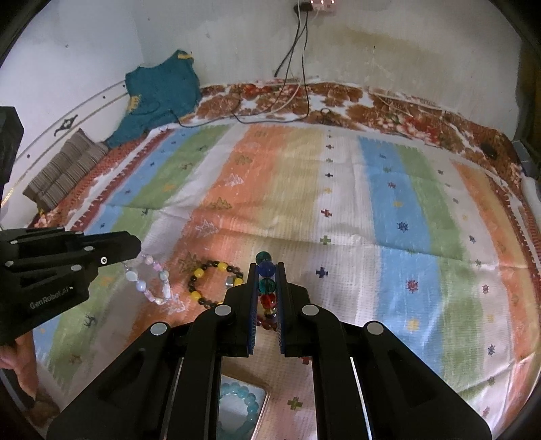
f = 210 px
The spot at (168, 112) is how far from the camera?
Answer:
around 0.690 m
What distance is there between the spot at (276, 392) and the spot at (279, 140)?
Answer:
around 0.516 m
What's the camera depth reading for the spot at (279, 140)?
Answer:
around 0.505 m
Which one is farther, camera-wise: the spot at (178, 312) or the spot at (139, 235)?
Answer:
the spot at (139, 235)
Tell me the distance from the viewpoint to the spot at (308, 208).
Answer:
around 0.346 m
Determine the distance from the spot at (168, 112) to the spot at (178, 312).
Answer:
around 0.777 m
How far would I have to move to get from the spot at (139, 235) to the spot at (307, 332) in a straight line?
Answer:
around 0.360 m
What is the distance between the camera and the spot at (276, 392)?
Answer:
around 0.169 m
